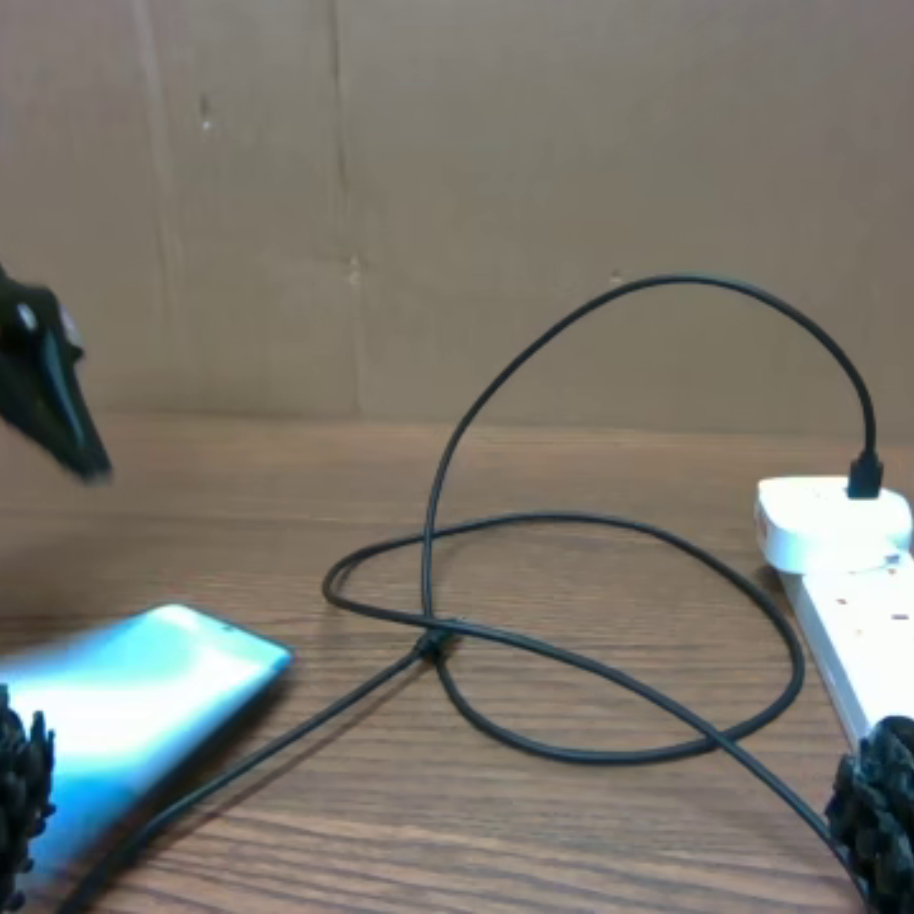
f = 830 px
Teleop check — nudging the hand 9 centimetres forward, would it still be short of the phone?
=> Yes
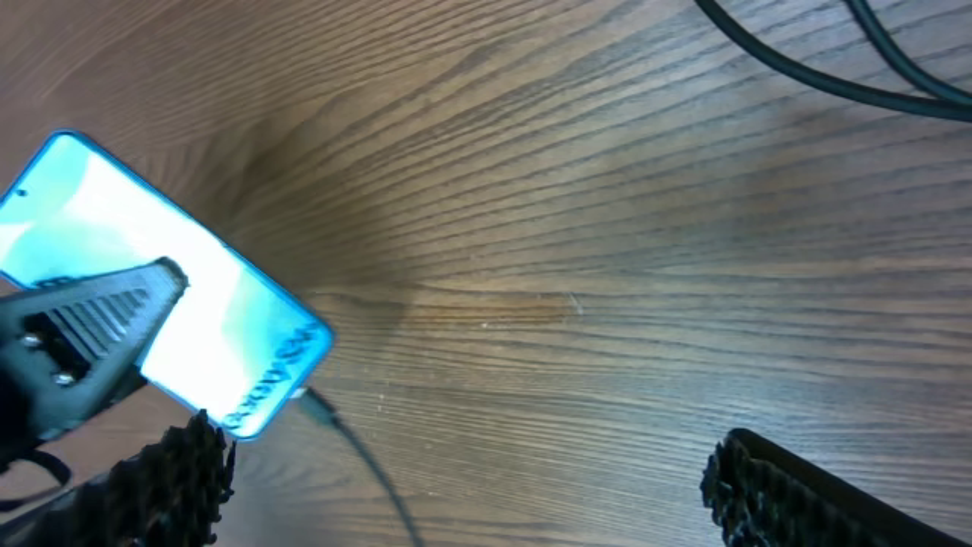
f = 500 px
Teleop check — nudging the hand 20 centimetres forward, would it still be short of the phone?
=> No
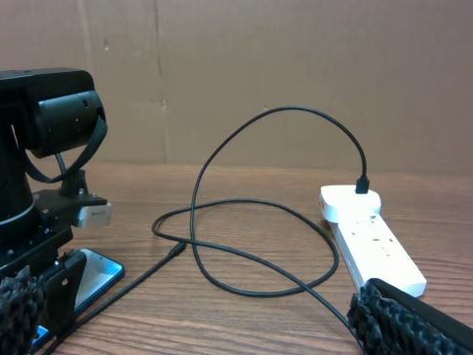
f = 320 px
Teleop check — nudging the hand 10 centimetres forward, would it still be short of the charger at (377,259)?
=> Yes
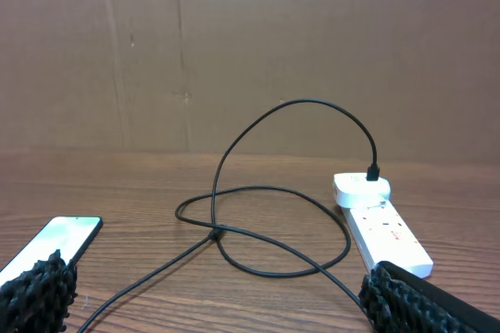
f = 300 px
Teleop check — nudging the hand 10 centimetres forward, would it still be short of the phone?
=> Yes
